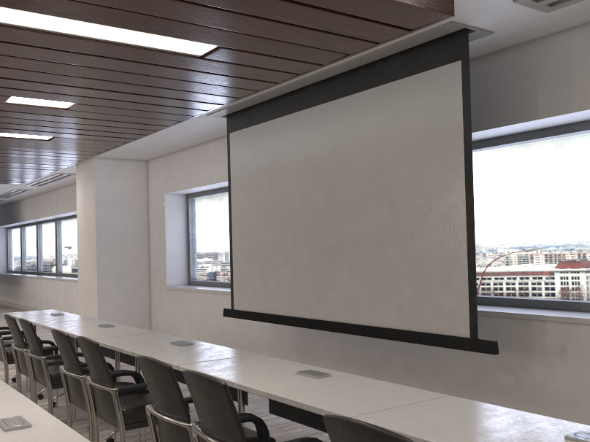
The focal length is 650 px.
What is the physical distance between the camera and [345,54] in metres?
3.46

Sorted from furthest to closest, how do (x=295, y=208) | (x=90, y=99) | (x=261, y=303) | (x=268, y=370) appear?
1. (x=261, y=303)
2. (x=295, y=208)
3. (x=90, y=99)
4. (x=268, y=370)

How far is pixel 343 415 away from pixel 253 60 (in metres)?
1.92

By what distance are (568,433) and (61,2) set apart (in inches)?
98.9

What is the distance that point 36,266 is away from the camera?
56.8 ft

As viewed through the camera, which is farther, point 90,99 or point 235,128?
point 235,128

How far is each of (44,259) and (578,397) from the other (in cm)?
1490

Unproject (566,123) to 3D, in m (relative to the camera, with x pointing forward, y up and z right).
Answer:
(4.99, 0.73, 2.04)

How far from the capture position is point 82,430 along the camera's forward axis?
520 cm

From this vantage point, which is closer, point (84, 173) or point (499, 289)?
point (499, 289)

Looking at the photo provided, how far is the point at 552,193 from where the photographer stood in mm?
5172

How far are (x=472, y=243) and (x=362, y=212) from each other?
1.12 m

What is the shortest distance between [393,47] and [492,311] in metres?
2.16

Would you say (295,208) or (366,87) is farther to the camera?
(295,208)

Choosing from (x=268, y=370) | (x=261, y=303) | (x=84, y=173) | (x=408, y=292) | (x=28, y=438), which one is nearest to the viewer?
(x=28, y=438)

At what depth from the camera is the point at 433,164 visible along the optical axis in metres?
4.76

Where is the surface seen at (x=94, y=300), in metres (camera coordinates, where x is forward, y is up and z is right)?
(9.86, -1.22, -3.09)

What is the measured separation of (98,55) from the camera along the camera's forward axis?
3.30m

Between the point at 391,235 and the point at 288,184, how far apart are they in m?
1.46

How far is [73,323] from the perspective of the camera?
20.1 feet

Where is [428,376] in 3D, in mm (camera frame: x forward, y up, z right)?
(5614, -1348, 1150)

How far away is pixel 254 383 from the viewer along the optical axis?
3.19 m

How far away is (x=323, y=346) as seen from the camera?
22.2 ft
